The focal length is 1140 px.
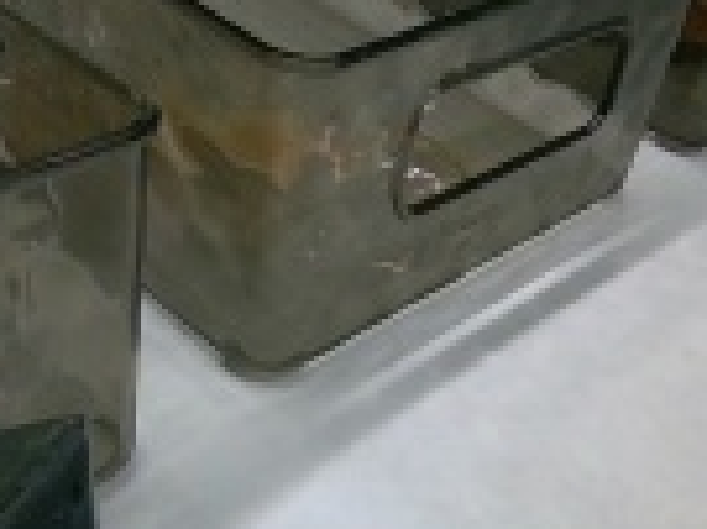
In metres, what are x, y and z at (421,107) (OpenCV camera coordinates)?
(0.014, -0.031, 0.233)

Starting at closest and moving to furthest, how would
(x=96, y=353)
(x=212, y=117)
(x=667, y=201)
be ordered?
(x=96, y=353), (x=212, y=117), (x=667, y=201)

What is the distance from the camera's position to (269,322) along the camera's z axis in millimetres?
240

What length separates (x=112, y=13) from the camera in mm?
232

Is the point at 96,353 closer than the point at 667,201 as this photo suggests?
Yes

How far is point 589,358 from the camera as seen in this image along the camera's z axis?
273 mm

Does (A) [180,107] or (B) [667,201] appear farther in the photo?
(B) [667,201]

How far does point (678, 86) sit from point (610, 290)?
0.09 metres

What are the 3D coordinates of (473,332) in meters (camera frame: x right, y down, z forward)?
(0.029, 0.017, 0.274)

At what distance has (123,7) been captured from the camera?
0.751 ft

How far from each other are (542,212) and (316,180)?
98 millimetres

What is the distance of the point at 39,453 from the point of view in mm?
90

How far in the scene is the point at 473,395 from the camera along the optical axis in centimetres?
25.5

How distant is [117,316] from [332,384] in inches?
2.67

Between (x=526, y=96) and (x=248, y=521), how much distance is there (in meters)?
0.19

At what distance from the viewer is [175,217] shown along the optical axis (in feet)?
0.80

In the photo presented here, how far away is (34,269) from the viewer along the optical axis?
175mm

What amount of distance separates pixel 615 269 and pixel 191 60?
0.14 metres

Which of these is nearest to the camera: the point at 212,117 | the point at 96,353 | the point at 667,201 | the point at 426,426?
the point at 96,353

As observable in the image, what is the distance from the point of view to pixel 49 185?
16.9 cm

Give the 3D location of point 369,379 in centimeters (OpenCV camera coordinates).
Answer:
(0.4, 2.6, 25.4)

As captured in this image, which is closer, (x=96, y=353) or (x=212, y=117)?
(x=96, y=353)

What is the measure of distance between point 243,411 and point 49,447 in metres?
0.15
